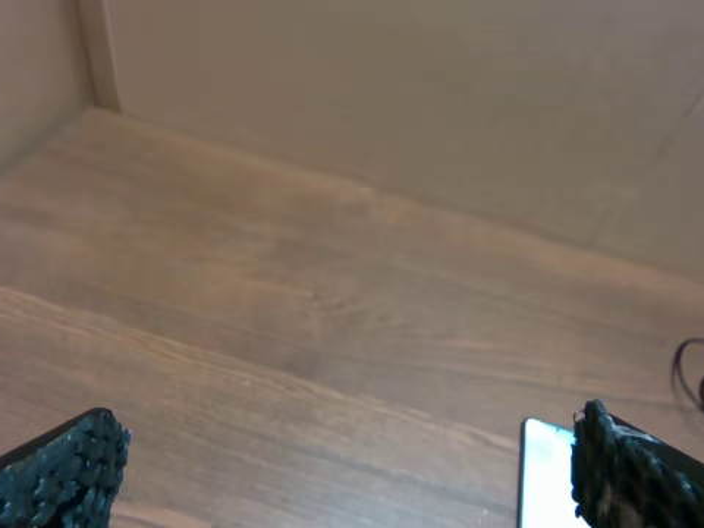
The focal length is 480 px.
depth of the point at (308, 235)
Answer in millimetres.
Roughly 683 millimetres from the viewpoint.
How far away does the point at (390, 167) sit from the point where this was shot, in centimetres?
It's about 76.0 centimetres away.
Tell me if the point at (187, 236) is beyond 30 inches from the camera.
No
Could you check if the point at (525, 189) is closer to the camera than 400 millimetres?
No
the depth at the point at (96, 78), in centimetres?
Roughly 78.1 centimetres.
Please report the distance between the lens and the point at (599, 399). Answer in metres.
Looks like 0.575 metres.
